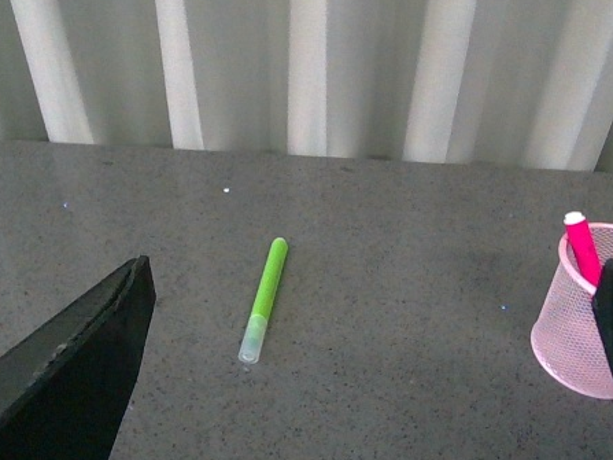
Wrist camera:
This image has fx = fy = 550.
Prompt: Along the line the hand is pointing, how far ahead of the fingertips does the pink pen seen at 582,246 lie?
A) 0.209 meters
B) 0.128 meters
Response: A

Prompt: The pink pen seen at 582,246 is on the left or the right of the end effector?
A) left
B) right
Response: B

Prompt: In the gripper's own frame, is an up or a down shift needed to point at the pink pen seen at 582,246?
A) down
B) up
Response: A

